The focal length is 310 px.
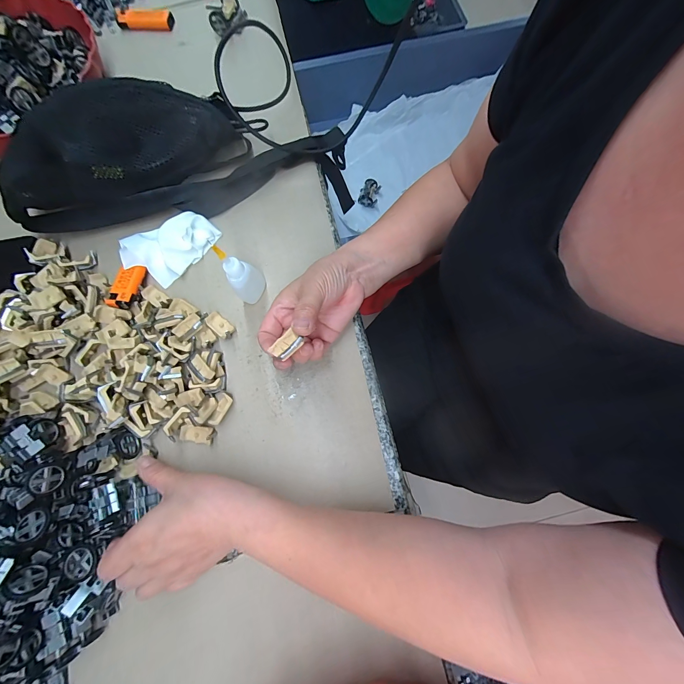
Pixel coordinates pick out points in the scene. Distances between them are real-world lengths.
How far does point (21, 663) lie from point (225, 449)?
0.224 metres

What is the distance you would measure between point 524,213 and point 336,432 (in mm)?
240

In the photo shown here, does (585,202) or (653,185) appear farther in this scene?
(585,202)

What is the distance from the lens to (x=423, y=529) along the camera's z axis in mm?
233

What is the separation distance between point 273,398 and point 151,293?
186 mm

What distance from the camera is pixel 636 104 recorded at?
0.142 m

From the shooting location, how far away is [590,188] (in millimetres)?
166

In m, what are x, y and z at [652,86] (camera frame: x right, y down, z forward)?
(0.136, -0.112, 0.136)

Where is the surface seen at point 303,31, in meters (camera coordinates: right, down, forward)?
(-0.079, -0.633, 0.631)

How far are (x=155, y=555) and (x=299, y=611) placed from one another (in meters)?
0.138

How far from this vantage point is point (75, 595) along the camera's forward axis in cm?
26.3

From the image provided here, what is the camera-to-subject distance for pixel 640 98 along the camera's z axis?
0.460ft

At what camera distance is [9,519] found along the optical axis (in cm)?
28.6

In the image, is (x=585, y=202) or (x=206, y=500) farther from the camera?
(x=206, y=500)

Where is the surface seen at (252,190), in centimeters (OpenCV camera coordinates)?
(-11.0, -18.6, 38.1)

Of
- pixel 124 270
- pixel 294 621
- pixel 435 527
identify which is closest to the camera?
pixel 435 527

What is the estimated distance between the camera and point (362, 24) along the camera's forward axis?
0.634 meters

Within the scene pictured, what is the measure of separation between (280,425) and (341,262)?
0.573 ft

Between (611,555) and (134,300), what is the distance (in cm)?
44.0

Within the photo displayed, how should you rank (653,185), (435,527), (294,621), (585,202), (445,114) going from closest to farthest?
(653,185), (585,202), (435,527), (294,621), (445,114)

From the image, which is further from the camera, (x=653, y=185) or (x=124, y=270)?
(x=124, y=270)

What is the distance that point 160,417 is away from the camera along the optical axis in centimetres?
31.1

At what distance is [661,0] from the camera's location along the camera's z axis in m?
0.131
